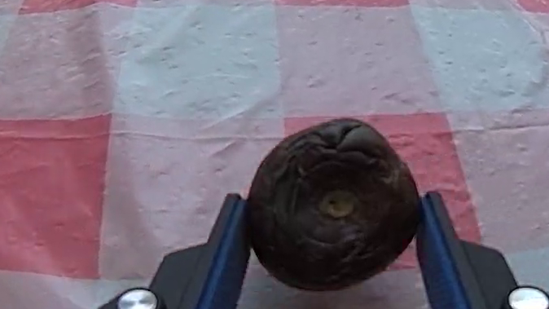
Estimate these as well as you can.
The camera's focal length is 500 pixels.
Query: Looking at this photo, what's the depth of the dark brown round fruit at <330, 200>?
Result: Seen from the camera, the dark brown round fruit at <330, 200> lies at a depth of 109 mm.
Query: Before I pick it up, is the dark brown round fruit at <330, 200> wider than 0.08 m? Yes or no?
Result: No
